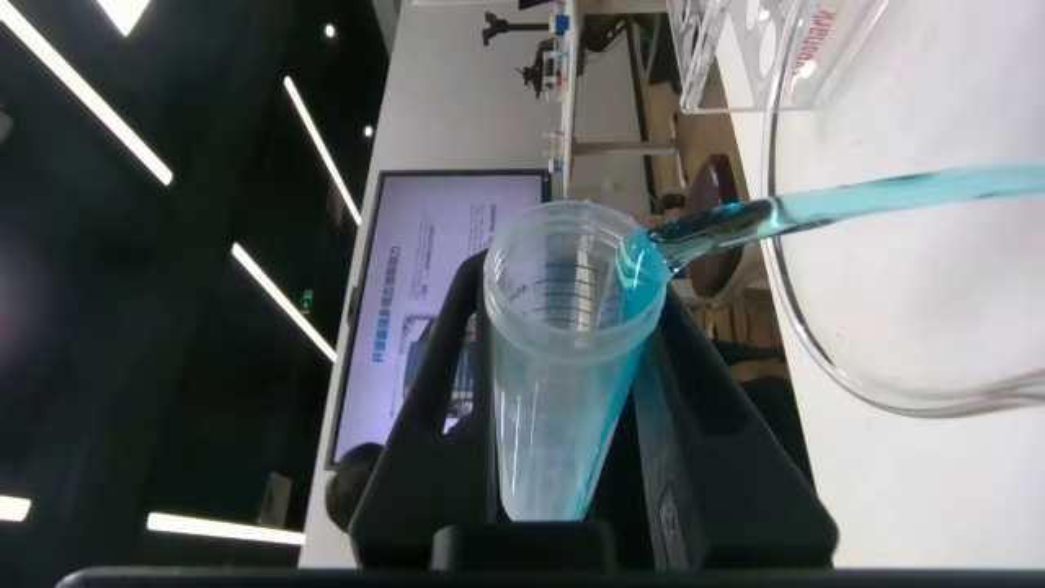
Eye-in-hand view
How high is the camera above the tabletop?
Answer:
About 153 millimeters
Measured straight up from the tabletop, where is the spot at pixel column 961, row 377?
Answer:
About 0 millimeters
